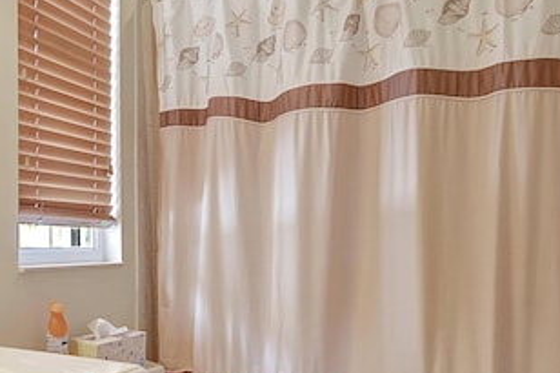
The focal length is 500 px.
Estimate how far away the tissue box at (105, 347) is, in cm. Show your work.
Edge pixels: (72, 339), (146, 349)
Real size ≈ 23.1 cm
Apparent size = √((146 - 72)² + (349 - 339)²) = 75 px
Depth = focal length × real size / apparent size = 500 × 23.1 / 75 = 154.0 cm
